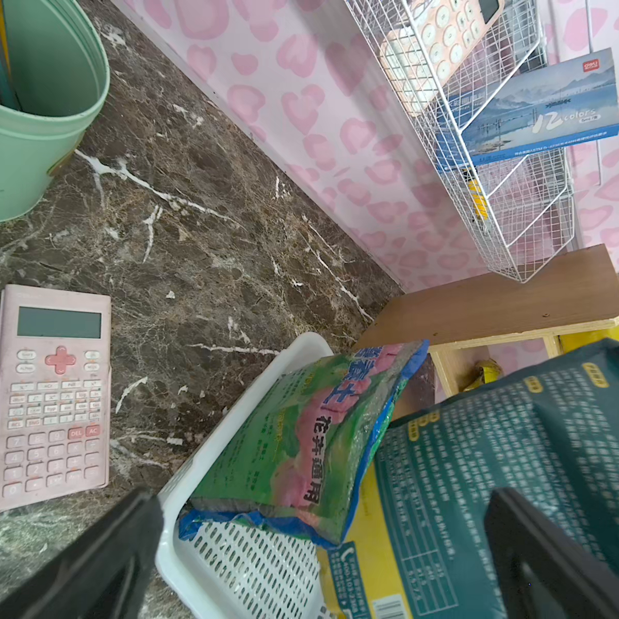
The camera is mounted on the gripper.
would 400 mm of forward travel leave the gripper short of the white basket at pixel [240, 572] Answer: No.
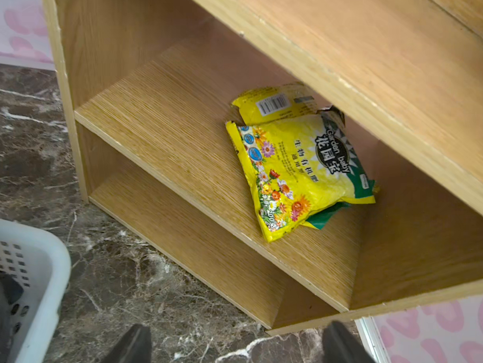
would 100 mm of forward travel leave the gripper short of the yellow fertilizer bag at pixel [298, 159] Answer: Yes.
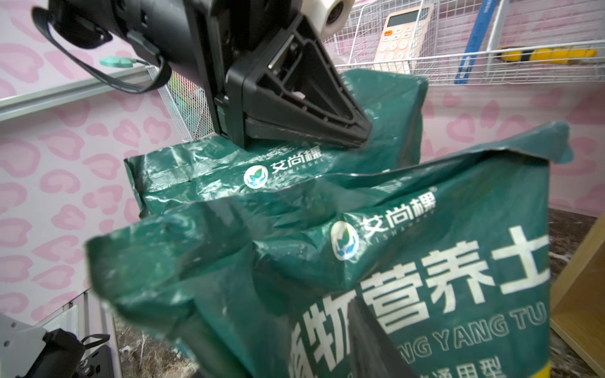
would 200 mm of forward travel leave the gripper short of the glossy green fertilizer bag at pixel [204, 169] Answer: No.
